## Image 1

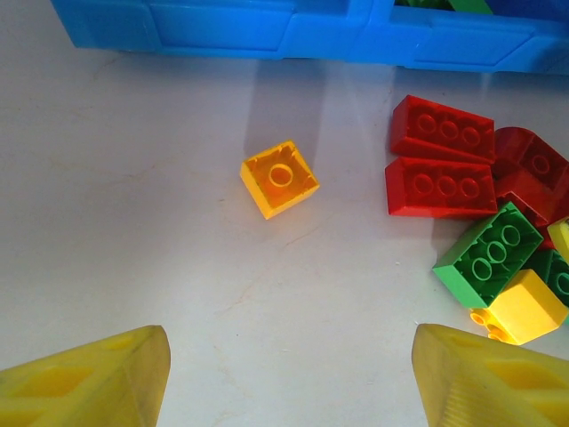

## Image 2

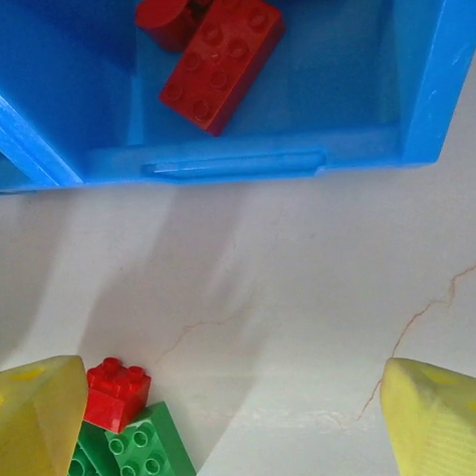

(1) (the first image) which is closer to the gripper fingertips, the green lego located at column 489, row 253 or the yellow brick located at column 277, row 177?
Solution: The yellow brick.
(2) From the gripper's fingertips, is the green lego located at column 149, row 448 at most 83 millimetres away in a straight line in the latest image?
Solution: No.
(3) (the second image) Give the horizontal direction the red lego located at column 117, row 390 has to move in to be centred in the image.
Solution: Right.
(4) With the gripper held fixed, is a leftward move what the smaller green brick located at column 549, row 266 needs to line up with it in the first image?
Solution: Yes.
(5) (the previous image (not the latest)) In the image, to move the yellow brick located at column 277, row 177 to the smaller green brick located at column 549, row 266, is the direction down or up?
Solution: Down.
